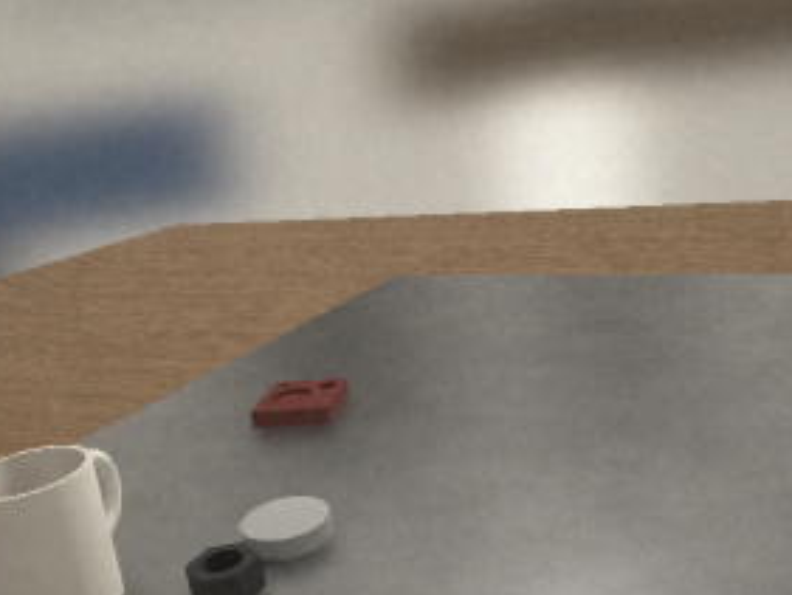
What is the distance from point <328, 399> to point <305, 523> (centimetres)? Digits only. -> 22.2
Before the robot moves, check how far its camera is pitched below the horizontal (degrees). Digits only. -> 14
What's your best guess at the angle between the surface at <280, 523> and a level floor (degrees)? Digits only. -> 1
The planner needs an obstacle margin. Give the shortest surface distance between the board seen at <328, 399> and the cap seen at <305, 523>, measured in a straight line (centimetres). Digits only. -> 16.3
